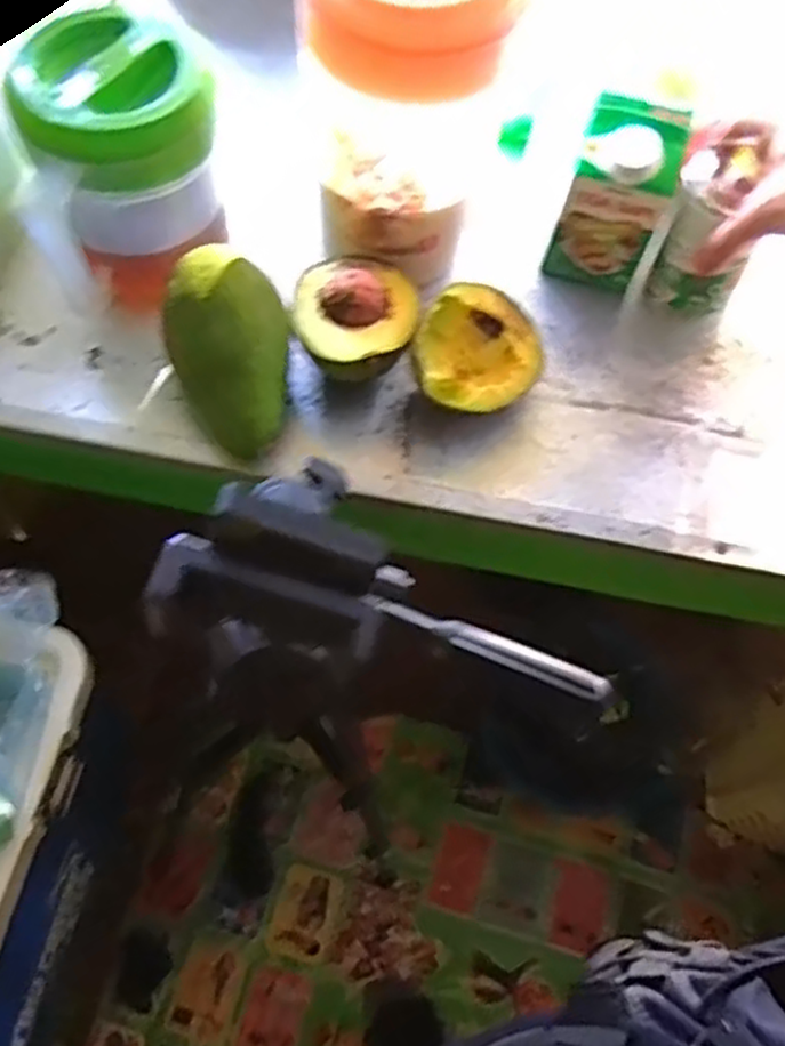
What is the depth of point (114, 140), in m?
0.535
